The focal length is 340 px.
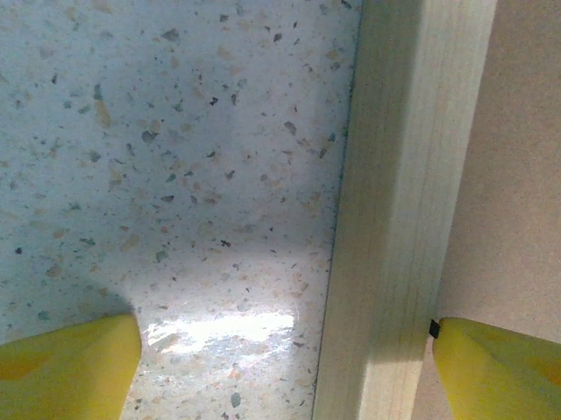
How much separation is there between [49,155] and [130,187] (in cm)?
1.8

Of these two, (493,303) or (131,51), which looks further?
(493,303)

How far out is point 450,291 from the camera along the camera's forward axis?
0.122 metres

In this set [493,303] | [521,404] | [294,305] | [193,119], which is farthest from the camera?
[493,303]

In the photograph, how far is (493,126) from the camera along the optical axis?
10.9cm

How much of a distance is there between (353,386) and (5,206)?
0.097 meters

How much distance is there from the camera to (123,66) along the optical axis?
0.249 ft

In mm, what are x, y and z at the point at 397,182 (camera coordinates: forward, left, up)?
(76, -26, 6)

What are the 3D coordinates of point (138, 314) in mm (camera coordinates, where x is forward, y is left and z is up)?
(92, 38, -28)

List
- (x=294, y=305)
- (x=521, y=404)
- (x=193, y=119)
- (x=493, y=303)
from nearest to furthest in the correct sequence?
1. (x=521, y=404)
2. (x=193, y=119)
3. (x=294, y=305)
4. (x=493, y=303)

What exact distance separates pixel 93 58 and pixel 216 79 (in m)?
0.027

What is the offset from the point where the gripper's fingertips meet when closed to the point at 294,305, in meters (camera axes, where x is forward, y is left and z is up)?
(0.012, -0.003, 0.005)

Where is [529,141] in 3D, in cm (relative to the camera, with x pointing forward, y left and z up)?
(11.5, -8.5, 2.3)

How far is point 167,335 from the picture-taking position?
96 millimetres

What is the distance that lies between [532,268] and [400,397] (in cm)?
8.2

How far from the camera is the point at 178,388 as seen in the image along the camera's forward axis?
0.101 meters

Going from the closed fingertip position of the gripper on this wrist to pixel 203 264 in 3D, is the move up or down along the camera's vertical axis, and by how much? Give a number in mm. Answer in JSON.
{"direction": "up", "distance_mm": 19}

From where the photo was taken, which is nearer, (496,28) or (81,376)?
(81,376)

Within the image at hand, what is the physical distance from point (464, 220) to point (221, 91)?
0.090 metres

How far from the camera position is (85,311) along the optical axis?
87 millimetres

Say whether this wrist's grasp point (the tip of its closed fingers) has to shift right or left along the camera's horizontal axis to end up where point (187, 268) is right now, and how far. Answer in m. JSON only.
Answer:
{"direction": "left", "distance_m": 0.027}

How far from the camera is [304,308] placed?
10.6cm

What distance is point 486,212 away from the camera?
0.386 ft

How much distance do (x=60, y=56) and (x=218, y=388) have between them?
0.098 metres

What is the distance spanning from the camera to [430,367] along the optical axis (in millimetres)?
129

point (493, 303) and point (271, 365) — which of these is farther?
point (493, 303)

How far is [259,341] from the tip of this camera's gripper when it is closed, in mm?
16
